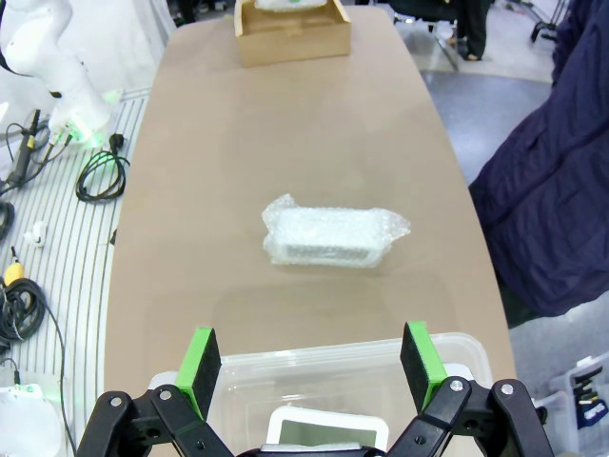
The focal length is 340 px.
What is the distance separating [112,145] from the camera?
29.93 inches

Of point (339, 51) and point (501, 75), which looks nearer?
point (339, 51)

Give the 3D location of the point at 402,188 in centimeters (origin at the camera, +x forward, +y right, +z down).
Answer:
(54.3, 15.8, -7.8)

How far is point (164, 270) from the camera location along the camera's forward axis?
498mm

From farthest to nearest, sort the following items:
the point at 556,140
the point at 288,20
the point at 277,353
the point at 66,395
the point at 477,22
the point at 477,22, the point at 288,20, the point at 66,395, the point at 556,140, the point at 277,353

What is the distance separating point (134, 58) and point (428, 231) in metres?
1.947

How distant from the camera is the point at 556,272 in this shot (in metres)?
0.496

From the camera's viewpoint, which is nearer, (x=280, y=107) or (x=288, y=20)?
(x=280, y=107)

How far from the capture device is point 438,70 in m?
2.017

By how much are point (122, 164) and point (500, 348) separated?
852 millimetres

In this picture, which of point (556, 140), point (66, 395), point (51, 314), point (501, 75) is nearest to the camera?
point (556, 140)

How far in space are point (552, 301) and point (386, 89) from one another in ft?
1.753

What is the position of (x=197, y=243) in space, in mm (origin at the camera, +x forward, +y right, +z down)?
(516, -165, 10)

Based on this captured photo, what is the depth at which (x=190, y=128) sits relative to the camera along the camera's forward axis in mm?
625

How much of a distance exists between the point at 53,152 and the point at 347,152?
2.612ft

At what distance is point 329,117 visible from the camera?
617 mm

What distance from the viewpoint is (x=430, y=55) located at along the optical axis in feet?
6.864

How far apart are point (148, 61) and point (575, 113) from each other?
2059mm

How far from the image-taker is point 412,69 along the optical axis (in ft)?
2.234

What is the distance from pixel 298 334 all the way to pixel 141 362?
0.231m

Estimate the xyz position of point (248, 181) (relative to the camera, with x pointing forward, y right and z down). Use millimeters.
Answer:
(561, -93, -91)

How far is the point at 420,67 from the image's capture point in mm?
2027

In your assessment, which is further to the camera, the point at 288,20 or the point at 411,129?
the point at 288,20
